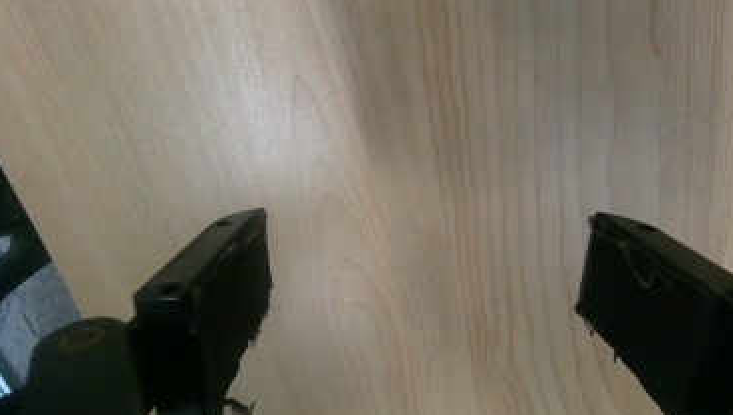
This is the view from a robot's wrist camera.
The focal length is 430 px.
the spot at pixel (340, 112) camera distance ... 16.4 cm.
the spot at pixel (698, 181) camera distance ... 16.6 cm.
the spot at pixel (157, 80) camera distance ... 16.2 cm.
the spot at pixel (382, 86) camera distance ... 15.9 cm.
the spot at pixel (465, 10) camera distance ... 15.0 cm.
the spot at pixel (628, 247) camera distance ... 8.3 cm.
